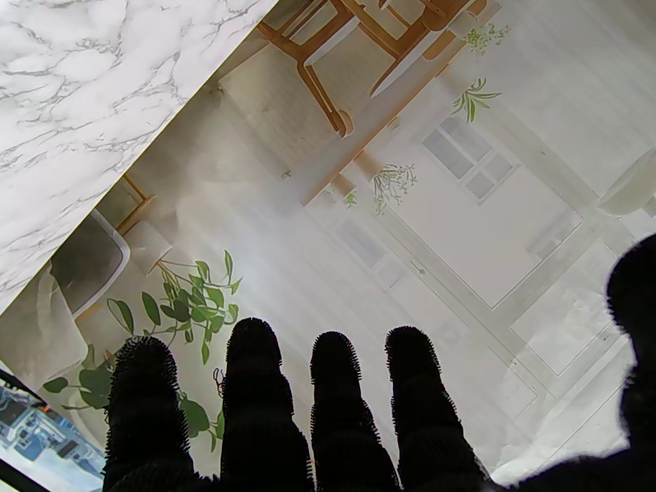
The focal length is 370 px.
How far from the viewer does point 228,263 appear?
634 mm

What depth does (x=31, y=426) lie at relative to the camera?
53.04 inches

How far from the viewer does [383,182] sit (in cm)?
66.9

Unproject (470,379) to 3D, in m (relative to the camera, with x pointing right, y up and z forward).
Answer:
(0.249, -0.233, 0.633)

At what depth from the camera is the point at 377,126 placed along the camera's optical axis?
67.3 cm

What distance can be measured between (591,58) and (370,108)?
40.4 cm

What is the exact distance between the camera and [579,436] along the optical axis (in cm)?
63.0

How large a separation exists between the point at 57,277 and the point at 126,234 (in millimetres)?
161

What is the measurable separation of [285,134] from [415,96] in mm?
244

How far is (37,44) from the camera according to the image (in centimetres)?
23.9

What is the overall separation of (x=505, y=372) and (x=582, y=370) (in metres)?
0.139

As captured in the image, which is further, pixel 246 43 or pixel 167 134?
pixel 246 43

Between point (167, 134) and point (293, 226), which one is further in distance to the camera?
point (293, 226)

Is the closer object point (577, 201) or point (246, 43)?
point (577, 201)

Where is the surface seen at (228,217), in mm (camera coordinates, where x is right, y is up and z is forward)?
(-165, 47, 640)

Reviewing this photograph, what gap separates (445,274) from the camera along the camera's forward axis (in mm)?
646

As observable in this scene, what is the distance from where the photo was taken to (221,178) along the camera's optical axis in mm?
638

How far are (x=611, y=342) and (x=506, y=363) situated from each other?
192mm

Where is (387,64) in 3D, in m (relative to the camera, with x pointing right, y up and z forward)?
(0.110, 0.329, 0.674)

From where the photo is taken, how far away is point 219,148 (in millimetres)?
638

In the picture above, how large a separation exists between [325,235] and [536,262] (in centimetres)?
37.1
